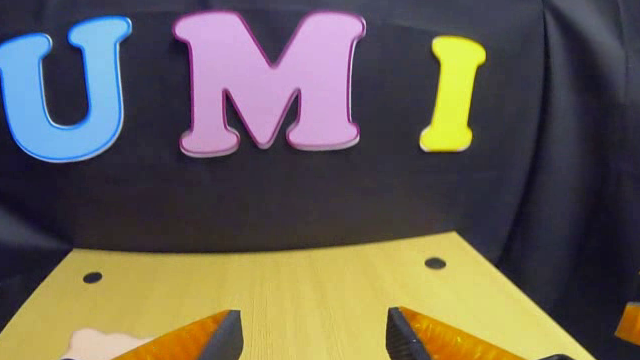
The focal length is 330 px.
Operator: Need depth of the point at (x=273, y=203) from the camera.
Robot: 653 millimetres.
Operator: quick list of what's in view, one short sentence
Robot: Blue U, pink M and yellow I letters on a dark cloth backdrop, a light wood tabletop with two dark holes, a pale pinkish thing at lower left, and orange and black gripper fingers.
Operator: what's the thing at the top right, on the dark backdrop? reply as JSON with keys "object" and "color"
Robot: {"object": "letter I", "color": "yellow"}
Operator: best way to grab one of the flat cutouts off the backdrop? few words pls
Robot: pinch gently by its edges
